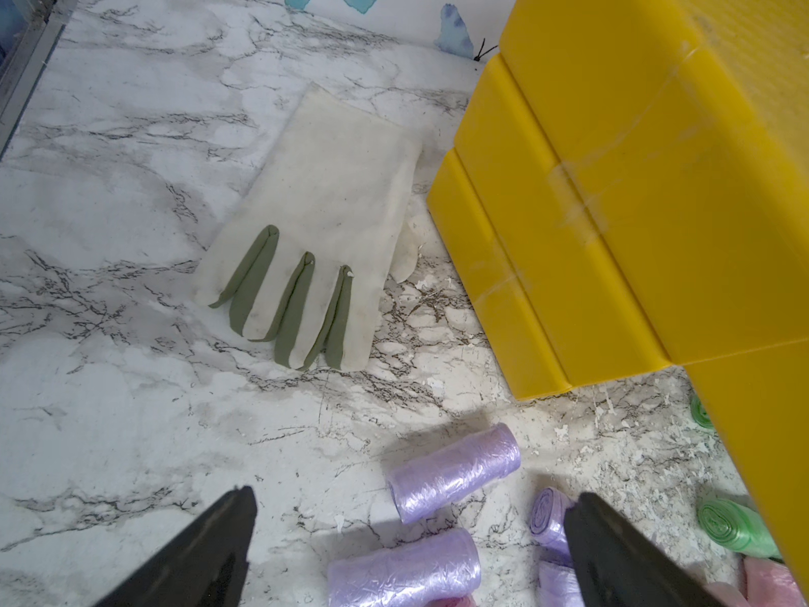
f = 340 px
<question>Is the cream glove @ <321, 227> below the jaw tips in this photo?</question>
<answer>no</answer>
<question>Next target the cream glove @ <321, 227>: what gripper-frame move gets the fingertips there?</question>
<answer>7.7 cm left, 1.2 cm up, 24.3 cm forward</answer>
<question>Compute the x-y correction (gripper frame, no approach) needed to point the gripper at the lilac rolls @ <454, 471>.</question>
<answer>3.4 cm right, 12.0 cm down</answer>
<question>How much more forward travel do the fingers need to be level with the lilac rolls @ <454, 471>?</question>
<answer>10.9 cm</answer>
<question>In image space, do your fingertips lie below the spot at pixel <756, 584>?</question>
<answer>no</answer>
